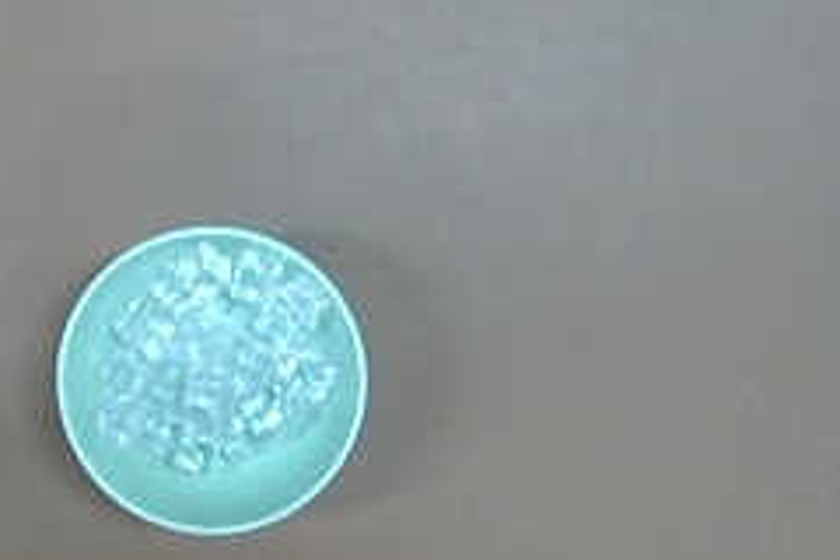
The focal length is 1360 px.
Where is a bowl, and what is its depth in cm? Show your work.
Pixel: (106, 488)
Opposite edges: (54, 383), (369, 383)
Size in the image = 369 - 54 = 315 px
True size ~ 13.8 cm
Distance = focal length * true size / size in the image = 1360 * 13.8 / 315 = 59.6 cm
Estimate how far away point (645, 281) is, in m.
0.635
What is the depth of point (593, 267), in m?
0.635
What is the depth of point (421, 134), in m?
0.629
